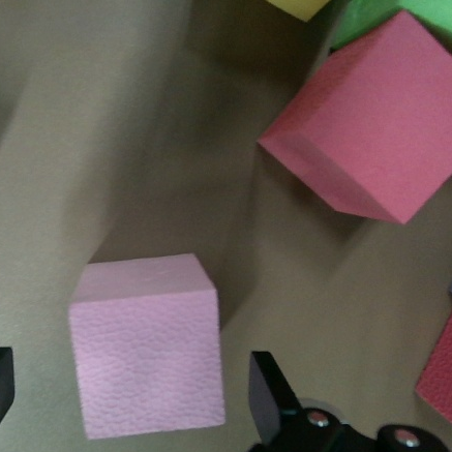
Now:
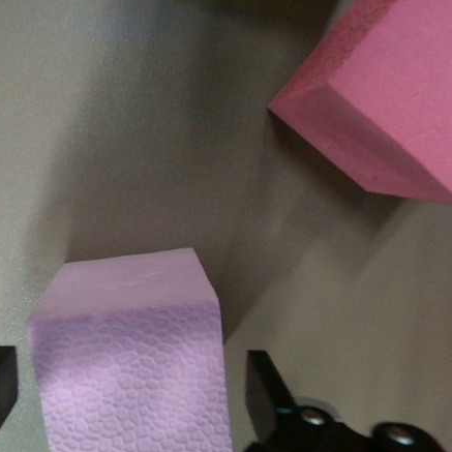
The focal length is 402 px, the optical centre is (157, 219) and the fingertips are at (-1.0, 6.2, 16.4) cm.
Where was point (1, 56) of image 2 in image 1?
[42, 94]
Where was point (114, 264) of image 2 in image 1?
[130, 265]
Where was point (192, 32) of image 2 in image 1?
[198, 79]
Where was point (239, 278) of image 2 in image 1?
[232, 279]
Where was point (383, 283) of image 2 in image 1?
[349, 285]
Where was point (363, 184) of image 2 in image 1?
[332, 205]
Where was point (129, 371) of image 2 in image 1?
[146, 345]
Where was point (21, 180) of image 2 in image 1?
[54, 194]
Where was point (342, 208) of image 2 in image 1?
[317, 223]
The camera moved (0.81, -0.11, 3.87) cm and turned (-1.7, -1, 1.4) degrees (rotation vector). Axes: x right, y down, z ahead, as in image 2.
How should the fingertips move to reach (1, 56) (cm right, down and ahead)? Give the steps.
Match in image 1: (42, 94)
Lens distortion: small
Corrected for the turn = (42, 94) rotated by (1.7, 1, -1.4) degrees = (45, 84)
Parallax in x = 45 - 1 = 44 px
Pixels from centre = 45 - 157 = -112 px
Depth = (focal length · move right - pixels from centre · move ahead) / parallax = (402 · 0.81 - (-112) · 3.87) / 44 = (325.62 - (-433.44)) / 44 = 759.06 / 44 = 17.3 cm
Right of the camera = (x - centre x) · depth / focal length = (1 - 157) · 17.3 / 402 = -6.7 cm
Down from the camera = (y - centre y) · depth / focal length = (56 - 219) · 17.3 / 402 = -7.0 cm
Offset = (right, down, depth) - fingertips = (-6.7, -7.0, 17.3) - (-1.0, 6.2, 16.4) = (-5.7, -13.2, 0.9) cm
Between the fingers? no
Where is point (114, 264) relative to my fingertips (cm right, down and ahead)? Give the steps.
Match in image 1: (130, 265)
Lens distortion: small
Corrected for the turn = (130, 265) rotated by (1.7, 1, -1.4) degrees = (138, 253)
Parallax in x = 138 - 114 = 24 px
Pixels from centre = 138 - 157 = -19 px
Depth = (focal length · move right - pixels from centre · move ahead) / parallax = (402 · 0.81 - (-19) · 3.87) / 24 = (325.62 - (-73.53)) / 24 = 399.15 / 24 = 16.6 cm
Right of the camera = (x - centre x) · depth / focal length = (114 - 157) · 16.6 / 402 = -1.8 cm
Down from the camera = (y - centre y) · depth / focal length = (264 - 219) · 16.6 / 402 = 1.9 cm
Offset = (right, down, depth) - fingertips = (-1.8, 1.9, 16.6) - (-1.0, 6.2, 16.4) = (-0.8, -4.3, 0.2) cm
Between the fingers? no
